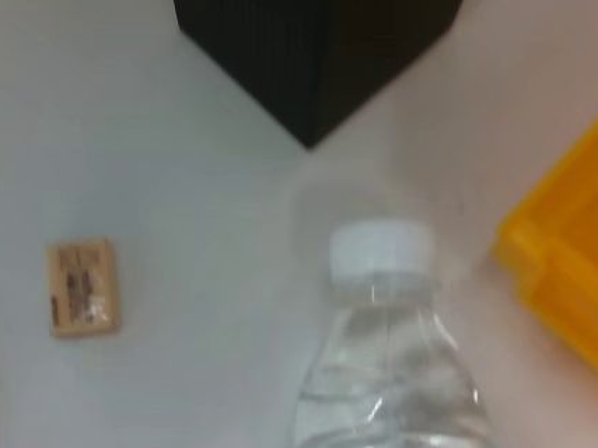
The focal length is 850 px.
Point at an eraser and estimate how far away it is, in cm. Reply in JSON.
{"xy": [84, 286], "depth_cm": 28.3}
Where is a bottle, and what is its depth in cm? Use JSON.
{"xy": [398, 412], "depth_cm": 22.3}
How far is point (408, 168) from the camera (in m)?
0.294
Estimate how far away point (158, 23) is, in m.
0.319
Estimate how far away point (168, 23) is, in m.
0.318
